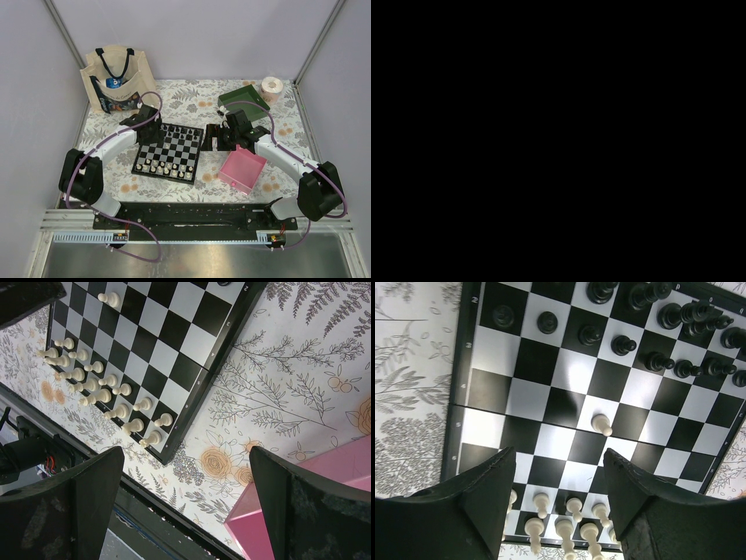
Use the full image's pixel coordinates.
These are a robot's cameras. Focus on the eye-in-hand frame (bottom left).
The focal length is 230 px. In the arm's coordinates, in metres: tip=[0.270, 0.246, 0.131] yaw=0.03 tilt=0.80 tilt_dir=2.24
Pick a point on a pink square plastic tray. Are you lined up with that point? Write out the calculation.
Pink square plastic tray: pixel (343, 463)
Spot straight below the gripper: (243, 417)
Error right in the picture ~ 0.093 m
Error up in the picture ~ -0.018 m
Picture right, in the arm's axes = (cos(yaw), sin(yaw)) = (cos(0.03), sin(0.03)) = (1.000, 0.030)
Picture up, in the arm's axes = (-sin(yaw), cos(yaw)) = (-0.030, 1.000)
Move = error right * picture right + error up * picture up = 0.093 * (1.000, 0.030) + (-0.018) * (-0.030, 1.000) = (0.094, -0.015) m
Goal = tip + move = (0.270, 0.246) + (0.094, -0.015) = (0.364, 0.231) m
Distance to move = sqrt(0.094**2 + (-0.015)**2) = 0.095 m
Lined up (within 0.02 m)? 0.095 >= 0.02, so no
